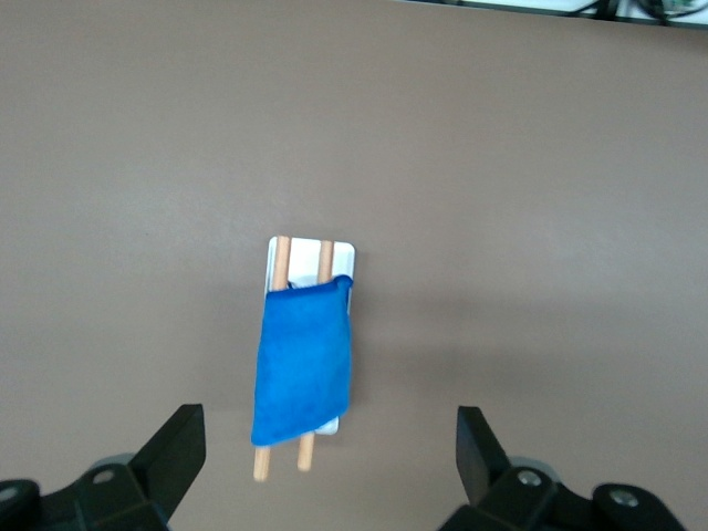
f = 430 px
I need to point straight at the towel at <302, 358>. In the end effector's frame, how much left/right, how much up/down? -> 44 mm to the left, then 48 mm down.
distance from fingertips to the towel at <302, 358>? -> 265 mm.
